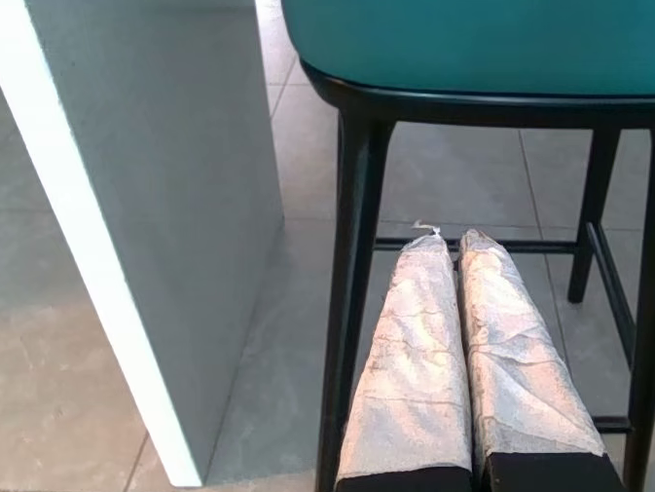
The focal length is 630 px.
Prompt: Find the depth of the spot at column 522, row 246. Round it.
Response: approximately 97 cm

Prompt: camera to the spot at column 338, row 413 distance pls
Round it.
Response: approximately 71 cm

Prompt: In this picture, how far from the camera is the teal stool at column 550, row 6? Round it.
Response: approximately 38 cm

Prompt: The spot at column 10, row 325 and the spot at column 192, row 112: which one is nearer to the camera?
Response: the spot at column 192, row 112

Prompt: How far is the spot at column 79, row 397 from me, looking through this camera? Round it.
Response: approximately 95 cm

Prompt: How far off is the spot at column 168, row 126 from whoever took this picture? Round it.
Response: approximately 69 cm

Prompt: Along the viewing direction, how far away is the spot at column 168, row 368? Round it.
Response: approximately 70 cm

